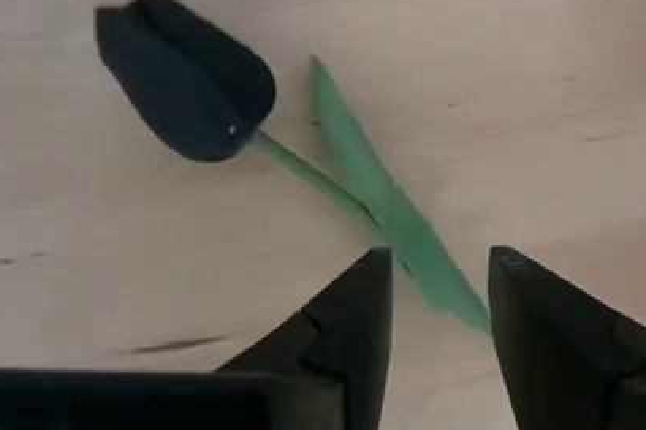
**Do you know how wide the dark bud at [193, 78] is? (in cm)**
2.9 centimetres.

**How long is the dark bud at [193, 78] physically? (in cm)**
4.6 centimetres.

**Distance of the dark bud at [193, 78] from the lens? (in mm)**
121 millimetres.

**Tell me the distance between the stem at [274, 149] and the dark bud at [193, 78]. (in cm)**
4.2 centimetres.

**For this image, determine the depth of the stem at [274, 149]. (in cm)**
15.9 centimetres.

